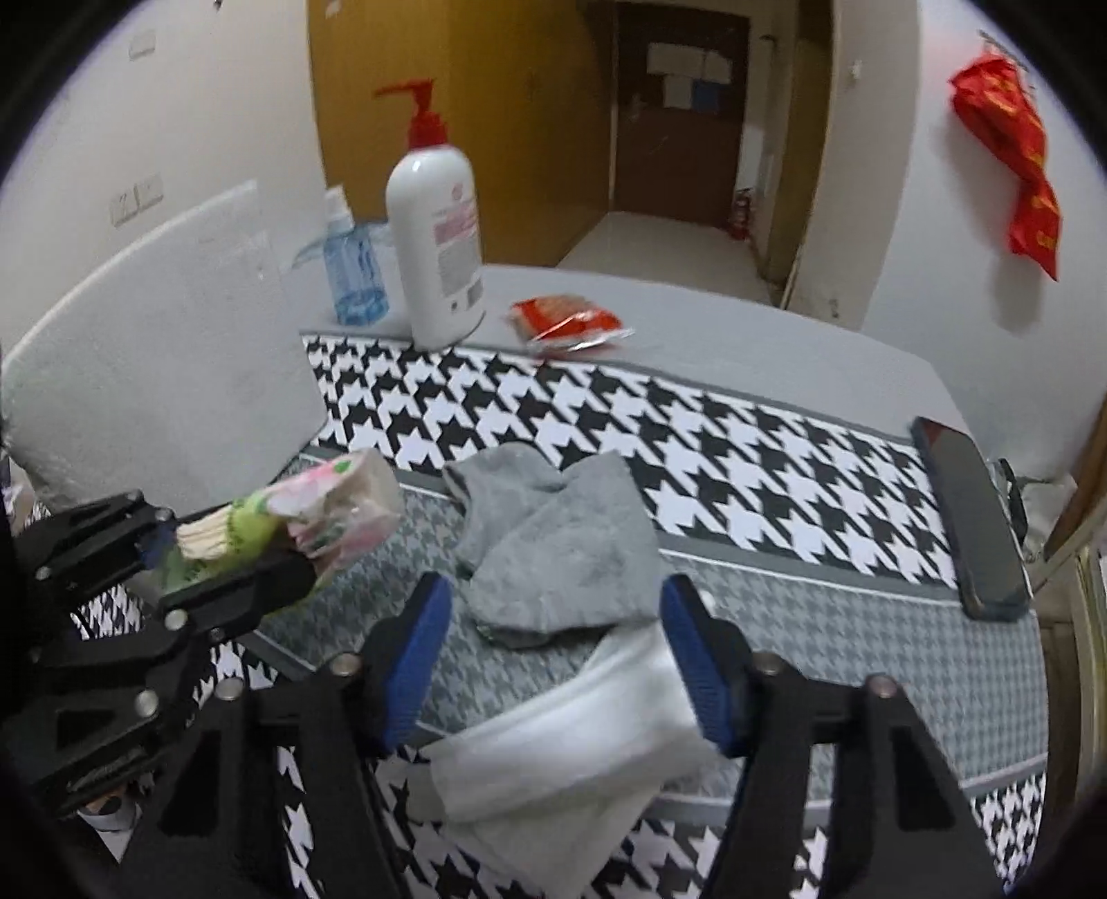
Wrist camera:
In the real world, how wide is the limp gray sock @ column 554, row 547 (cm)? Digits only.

8.1

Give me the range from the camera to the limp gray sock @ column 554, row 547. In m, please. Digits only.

0.167

